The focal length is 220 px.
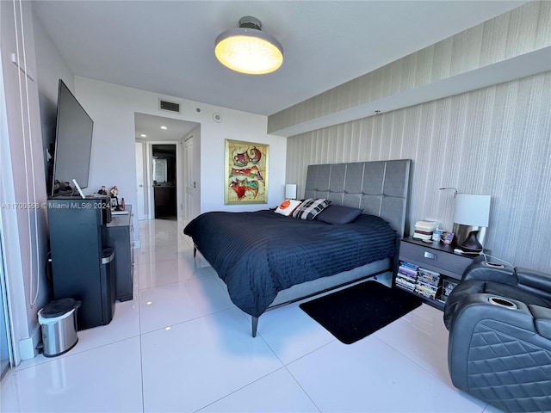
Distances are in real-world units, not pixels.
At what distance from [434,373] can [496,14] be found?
257cm

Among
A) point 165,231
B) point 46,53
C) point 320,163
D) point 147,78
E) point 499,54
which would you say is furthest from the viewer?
point 165,231

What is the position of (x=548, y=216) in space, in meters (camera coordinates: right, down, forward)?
(2.25, 0.08, 1.83)

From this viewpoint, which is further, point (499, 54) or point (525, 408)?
point (499, 54)

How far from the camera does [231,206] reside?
4438 mm

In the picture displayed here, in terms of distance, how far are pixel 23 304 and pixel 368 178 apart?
11.5 feet

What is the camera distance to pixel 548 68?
5.76ft

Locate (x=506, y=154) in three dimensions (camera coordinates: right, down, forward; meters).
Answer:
(2.12, -0.48, 2.04)

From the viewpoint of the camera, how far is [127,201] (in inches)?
137

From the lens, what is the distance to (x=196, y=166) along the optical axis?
4371 mm

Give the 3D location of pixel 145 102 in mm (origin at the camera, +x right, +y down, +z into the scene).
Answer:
(-2006, -1606, 3455)

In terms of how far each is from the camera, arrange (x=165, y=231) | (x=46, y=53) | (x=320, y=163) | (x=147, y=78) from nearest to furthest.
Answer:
(x=46, y=53) → (x=147, y=78) → (x=320, y=163) → (x=165, y=231)

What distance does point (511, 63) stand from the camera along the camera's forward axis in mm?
1696

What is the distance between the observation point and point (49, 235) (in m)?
1.63

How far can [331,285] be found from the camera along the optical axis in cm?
218

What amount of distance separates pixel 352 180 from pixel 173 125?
11.0ft

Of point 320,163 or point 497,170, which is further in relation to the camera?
point 320,163

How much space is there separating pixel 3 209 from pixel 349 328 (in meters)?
2.43

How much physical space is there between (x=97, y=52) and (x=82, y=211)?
194 cm

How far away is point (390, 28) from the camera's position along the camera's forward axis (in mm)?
1875

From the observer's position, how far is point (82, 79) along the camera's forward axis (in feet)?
9.95

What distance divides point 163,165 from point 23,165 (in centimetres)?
580

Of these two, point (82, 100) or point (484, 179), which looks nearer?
point (484, 179)
